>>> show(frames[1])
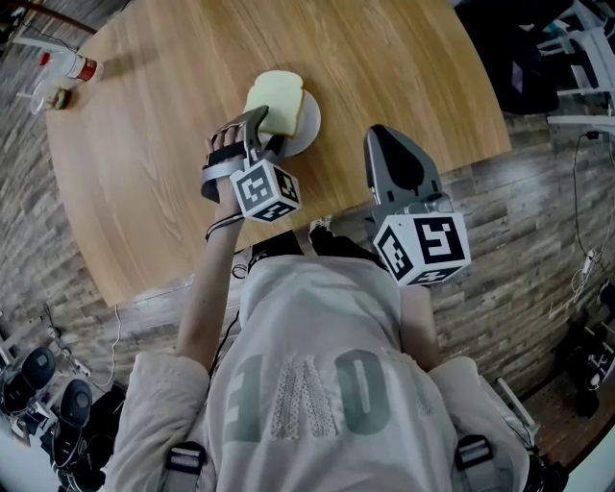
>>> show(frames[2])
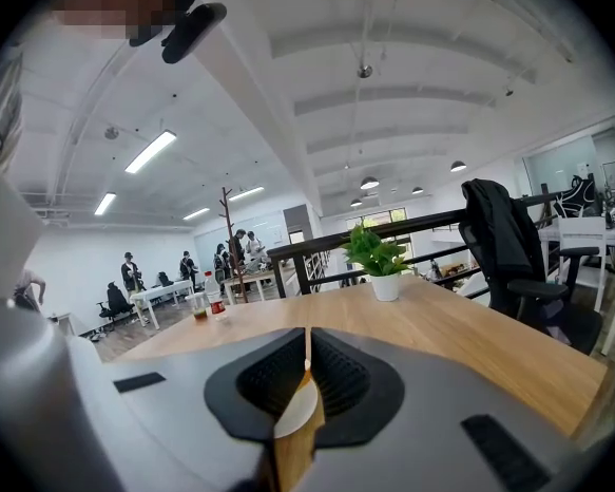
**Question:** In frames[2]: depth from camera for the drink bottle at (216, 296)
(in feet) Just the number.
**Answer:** 2.1

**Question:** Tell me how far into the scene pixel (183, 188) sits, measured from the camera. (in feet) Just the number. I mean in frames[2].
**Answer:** 14.2

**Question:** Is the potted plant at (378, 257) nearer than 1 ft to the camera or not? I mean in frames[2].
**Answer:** no

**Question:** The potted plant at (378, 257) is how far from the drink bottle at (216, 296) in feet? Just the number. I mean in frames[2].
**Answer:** 2.2

